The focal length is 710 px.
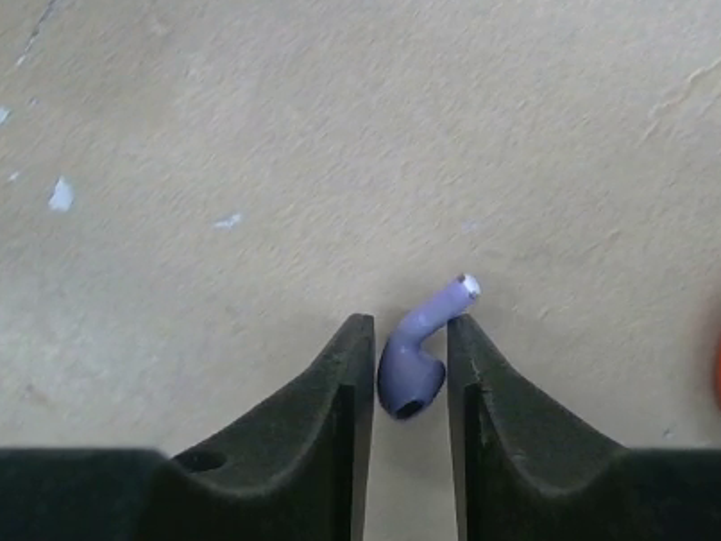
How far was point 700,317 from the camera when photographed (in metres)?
0.162

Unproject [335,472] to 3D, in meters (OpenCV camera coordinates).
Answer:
(-0.003, 0.026, 0.091)

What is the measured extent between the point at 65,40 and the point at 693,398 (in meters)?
0.166

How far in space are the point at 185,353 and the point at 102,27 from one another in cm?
7.4

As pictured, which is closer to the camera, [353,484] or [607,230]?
[353,484]

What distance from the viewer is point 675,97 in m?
0.154

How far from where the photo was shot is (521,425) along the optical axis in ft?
0.285

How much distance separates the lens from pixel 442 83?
15.5 centimetres

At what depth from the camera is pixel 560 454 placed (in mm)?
76

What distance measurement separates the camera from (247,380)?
16.7 centimetres

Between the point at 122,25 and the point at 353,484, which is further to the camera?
the point at 122,25

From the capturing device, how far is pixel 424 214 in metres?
0.160

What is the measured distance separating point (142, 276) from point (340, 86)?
0.062 meters

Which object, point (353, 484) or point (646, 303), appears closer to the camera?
point (353, 484)

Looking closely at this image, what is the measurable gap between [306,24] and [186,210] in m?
0.049

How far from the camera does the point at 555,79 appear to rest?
0.505 feet

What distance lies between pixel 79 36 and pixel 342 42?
0.186 feet

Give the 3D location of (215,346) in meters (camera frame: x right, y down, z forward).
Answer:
(-0.033, 0.017, 0.166)

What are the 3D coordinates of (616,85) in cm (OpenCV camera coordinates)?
(5.8, -4.2, 15.4)

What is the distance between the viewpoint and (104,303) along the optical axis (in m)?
0.165

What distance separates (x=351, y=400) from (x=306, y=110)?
0.073 m
